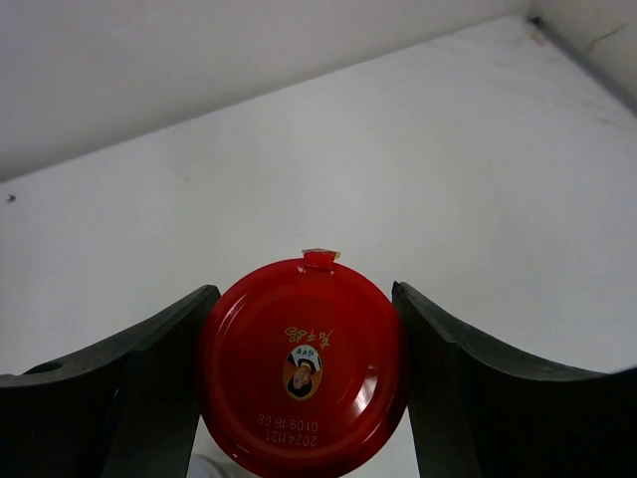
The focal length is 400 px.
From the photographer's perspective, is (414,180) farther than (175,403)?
Yes

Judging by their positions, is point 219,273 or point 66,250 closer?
point 219,273

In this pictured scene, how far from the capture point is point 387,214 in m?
0.367

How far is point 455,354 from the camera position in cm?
8.1

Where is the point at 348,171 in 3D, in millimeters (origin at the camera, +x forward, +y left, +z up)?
(397, -29, 71)

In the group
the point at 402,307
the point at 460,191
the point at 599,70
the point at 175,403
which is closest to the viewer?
the point at 175,403

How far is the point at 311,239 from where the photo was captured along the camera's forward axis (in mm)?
363

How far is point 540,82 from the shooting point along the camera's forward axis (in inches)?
16.93

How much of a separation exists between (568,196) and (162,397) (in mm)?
380

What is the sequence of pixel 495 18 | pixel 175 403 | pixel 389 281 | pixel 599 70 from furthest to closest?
pixel 495 18 → pixel 599 70 → pixel 389 281 → pixel 175 403

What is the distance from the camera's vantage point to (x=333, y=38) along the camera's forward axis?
451 millimetres

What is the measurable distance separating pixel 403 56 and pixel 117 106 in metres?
0.338

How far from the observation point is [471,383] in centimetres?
7.1

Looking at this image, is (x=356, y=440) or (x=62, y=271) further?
(x=62, y=271)

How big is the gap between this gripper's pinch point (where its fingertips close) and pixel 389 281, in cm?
19.6

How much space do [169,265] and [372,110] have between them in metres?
0.270

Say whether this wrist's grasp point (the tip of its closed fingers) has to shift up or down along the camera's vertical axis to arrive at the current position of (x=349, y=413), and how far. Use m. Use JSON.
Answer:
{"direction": "down", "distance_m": 0.028}

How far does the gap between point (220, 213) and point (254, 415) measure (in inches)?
11.88

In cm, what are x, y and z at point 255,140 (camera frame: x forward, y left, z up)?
(43.4, 7.2, 11.1)

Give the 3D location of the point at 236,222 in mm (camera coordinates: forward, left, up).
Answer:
(382, 81, 19)

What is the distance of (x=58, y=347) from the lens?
338mm

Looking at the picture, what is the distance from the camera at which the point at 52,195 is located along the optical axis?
0.428 m

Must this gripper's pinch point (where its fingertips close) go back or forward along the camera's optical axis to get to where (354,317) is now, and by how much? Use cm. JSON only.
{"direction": "back", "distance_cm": 2.9}

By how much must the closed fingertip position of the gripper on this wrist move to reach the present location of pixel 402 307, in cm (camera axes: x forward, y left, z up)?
(-1.9, -3.2, -0.2)

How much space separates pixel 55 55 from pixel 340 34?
0.968 feet

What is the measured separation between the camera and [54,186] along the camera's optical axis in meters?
0.434

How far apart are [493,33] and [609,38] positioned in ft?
0.401
